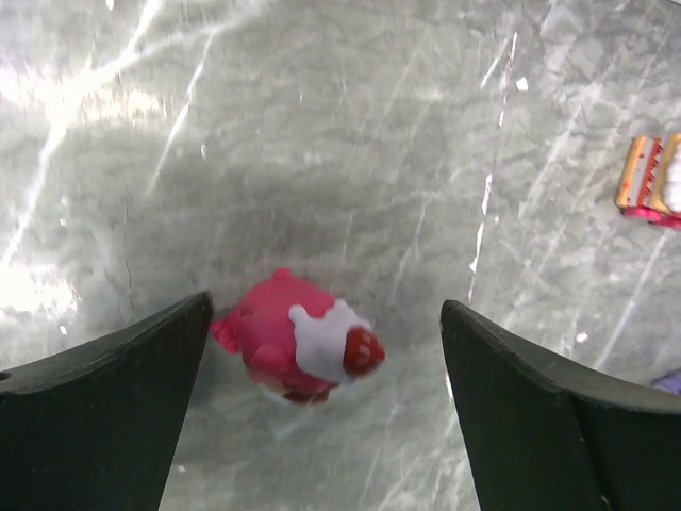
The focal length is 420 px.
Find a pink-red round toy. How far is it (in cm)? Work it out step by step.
Location: (293, 343)
Edges: (255, 382), (342, 300)
Apparent size = sqrt((342 - 255)^2 + (382 - 300)^2) = 120 px
Actual size ≈ 3.4 cm
Depth = focal length * actual size / apparent size = 420 * 3.4 / 120 = 11.9 cm
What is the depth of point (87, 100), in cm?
12.9
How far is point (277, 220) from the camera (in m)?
0.158
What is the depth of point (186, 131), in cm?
14.1
